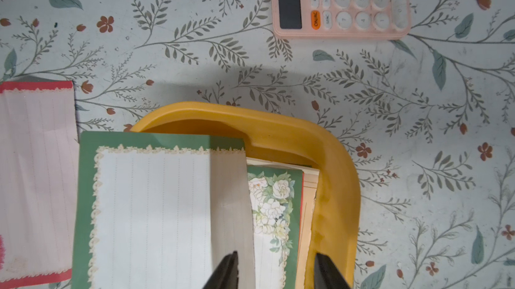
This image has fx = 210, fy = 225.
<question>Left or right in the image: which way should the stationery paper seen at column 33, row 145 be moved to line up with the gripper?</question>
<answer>right</answer>
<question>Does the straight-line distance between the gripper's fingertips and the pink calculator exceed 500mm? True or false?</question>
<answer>false</answer>
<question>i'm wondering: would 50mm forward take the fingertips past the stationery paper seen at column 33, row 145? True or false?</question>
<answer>false</answer>
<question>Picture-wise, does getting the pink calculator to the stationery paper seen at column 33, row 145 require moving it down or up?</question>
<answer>down</answer>
